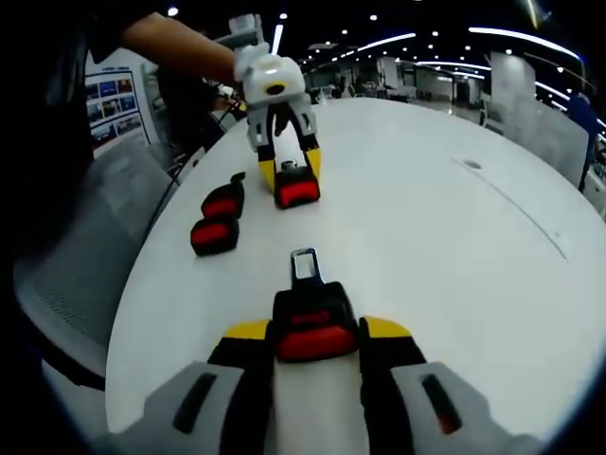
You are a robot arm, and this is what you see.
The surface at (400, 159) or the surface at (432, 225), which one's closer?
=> the surface at (432, 225)
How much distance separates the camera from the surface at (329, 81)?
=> about 4902mm
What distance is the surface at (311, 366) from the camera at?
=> about 105mm
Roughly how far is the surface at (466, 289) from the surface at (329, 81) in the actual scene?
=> about 6764mm
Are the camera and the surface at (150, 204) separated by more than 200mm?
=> yes
